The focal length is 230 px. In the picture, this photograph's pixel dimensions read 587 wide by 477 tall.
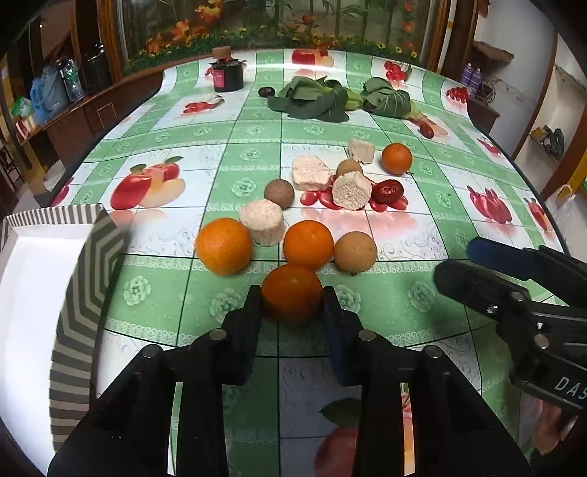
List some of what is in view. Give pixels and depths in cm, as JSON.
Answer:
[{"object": "orange", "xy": [292, 292], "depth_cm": 10.4}, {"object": "dark jar", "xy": [228, 75], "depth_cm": 31.4}, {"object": "tan round fruit", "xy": [355, 252], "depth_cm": 12.9}, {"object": "red date", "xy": [388, 191], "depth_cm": 16.8}]

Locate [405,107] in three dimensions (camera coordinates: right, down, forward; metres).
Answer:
(0.182, -0.211, 0.283)

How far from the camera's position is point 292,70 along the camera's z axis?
15.27 inches

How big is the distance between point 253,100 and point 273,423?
0.390 metres

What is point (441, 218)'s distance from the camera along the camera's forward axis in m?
0.176

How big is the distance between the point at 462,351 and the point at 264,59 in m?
0.568

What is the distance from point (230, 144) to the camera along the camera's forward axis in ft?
0.739

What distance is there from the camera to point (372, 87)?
0.966 ft

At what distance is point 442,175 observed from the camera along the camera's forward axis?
218 millimetres

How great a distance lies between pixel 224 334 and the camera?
0.254 ft

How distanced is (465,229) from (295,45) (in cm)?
119.4

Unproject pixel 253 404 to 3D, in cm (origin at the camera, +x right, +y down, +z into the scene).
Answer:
(-1.9, 8.4, 9.2)

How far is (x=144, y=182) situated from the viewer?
18.8cm

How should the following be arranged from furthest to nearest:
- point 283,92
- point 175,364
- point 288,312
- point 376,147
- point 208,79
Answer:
point 208,79
point 283,92
point 376,147
point 288,312
point 175,364

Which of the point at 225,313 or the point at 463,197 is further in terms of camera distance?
the point at 463,197

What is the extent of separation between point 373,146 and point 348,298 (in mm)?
153

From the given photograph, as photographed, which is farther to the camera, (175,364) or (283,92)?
(283,92)

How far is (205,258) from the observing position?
0.119 meters
